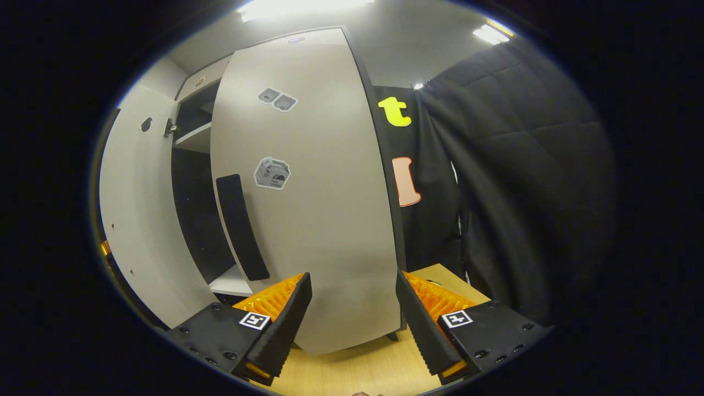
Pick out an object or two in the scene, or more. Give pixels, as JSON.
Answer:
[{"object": "long black handle", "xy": [242, 225]}, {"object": "wooden table", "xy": [357, 368]}, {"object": "white shelf", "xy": [192, 137]}]

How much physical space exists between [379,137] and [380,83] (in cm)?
118.5

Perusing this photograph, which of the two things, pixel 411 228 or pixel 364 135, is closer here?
pixel 364 135

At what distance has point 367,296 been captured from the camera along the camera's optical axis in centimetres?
24.9

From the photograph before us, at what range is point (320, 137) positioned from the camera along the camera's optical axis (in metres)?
0.219

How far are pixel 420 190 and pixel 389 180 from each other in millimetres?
799

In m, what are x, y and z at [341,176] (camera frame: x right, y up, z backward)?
(-0.016, 0.039, -0.232)

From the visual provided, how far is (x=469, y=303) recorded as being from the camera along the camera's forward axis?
73 millimetres

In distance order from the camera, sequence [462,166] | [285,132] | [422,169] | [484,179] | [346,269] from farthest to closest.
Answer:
1. [422,169]
2. [462,166]
3. [484,179]
4. [346,269]
5. [285,132]

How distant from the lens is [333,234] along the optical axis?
0.231 metres

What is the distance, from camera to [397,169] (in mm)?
946

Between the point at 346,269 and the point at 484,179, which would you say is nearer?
the point at 346,269

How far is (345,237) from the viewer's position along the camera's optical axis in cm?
23.6

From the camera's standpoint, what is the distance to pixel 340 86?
0.223 m

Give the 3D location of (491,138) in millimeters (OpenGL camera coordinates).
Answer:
(651, 337, -582)

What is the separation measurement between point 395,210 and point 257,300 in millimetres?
223

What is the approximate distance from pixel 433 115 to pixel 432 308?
4.024 feet

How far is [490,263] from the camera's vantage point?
69.3 centimetres
